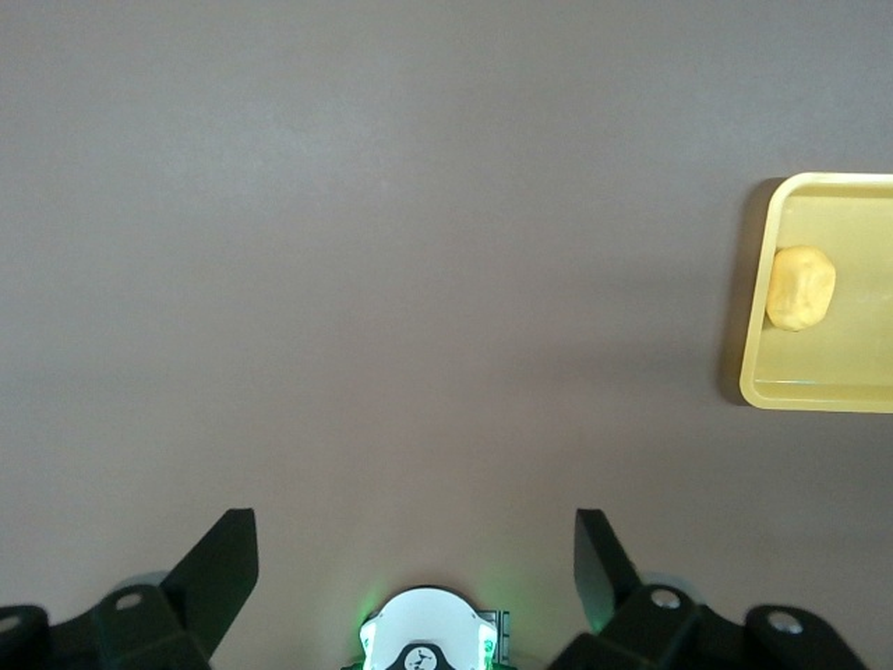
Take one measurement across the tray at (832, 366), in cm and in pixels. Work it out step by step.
Actual size ≈ 26.6 cm
Endpoints: (816, 173), (816, 409)
Size in pixels = 409 - 173 = 236 px
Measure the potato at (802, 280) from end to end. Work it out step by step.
Actual size ≈ 9.0 cm
Endpoints: (793, 330), (809, 246)
Size in pixels = √((809 - 793)² + (330 - 246)²) = 86 px
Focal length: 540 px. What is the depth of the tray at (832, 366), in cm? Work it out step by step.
Distance = focal length · actual size / size in pixels = 540 · 26.6 / 236 = 60.9 cm
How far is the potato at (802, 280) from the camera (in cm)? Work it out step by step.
Distance = focal length · actual size / size in pixels = 540 · 9.0 / 86 = 56.5 cm
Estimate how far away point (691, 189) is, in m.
0.59
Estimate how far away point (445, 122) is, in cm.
58.5
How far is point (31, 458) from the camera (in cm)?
71.0
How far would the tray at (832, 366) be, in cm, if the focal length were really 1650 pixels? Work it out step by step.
Distance = focal length · actual size / size in pixels = 1650 · 26.6 / 236 = 186.0 cm
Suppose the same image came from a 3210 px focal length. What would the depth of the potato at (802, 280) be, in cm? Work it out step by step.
Distance = focal length · actual size / size in pixels = 3210 · 9.0 / 86 = 335.9 cm
